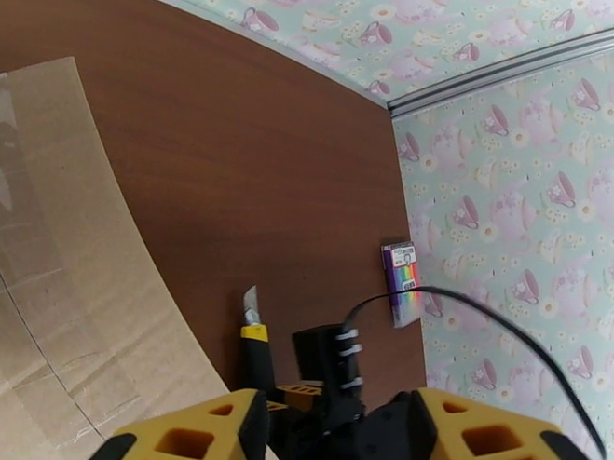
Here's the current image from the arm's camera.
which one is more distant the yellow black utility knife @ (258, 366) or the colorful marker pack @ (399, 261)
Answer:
The colorful marker pack is the more distant one.
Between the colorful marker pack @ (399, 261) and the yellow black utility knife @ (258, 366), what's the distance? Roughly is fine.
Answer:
approx 13 inches
